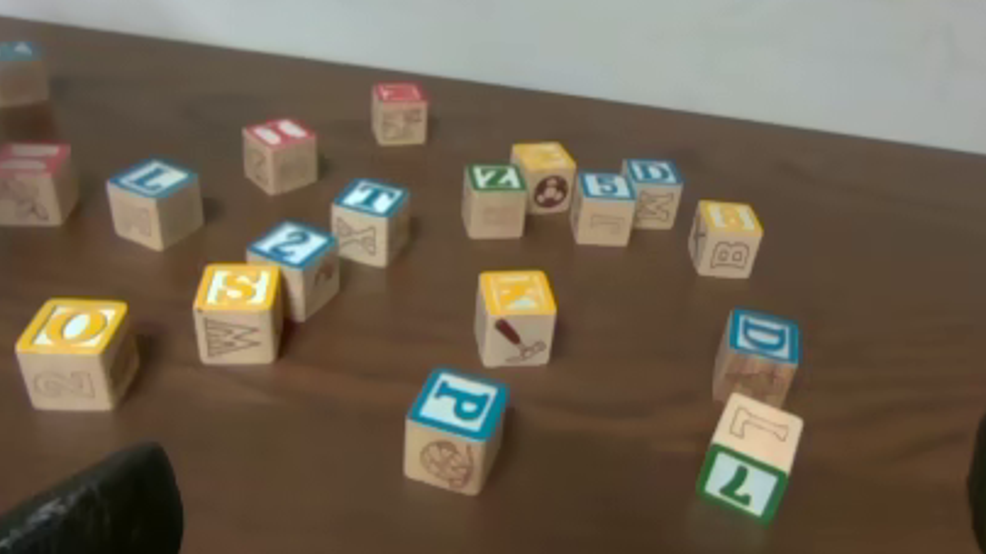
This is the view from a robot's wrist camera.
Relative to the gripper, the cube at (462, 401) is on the left.
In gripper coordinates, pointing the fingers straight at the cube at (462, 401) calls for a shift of 0.040 meters left and 0.107 meters down.
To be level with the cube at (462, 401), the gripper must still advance 0.162 meters.
